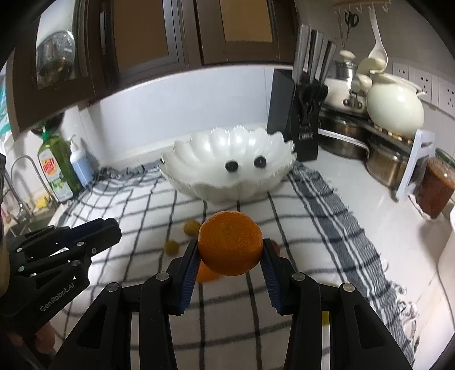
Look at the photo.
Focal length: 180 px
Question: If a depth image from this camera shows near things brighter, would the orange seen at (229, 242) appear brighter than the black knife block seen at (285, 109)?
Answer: yes

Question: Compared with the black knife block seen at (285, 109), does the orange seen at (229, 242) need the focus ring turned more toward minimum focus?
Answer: yes

